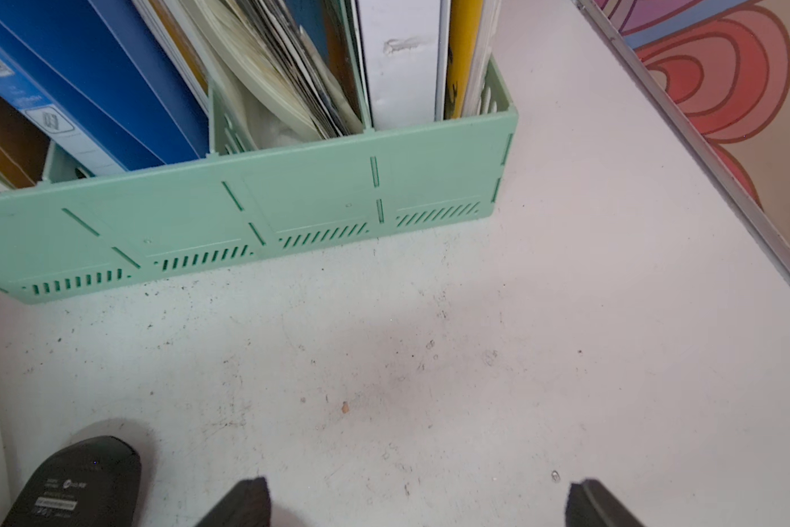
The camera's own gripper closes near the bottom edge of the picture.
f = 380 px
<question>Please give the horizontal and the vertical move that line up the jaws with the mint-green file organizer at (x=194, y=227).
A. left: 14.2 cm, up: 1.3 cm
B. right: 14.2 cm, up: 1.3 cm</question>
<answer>A. left: 14.2 cm, up: 1.3 cm</answer>
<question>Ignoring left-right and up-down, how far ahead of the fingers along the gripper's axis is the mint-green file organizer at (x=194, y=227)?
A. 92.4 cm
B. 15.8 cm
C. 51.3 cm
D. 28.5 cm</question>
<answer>B. 15.8 cm</answer>
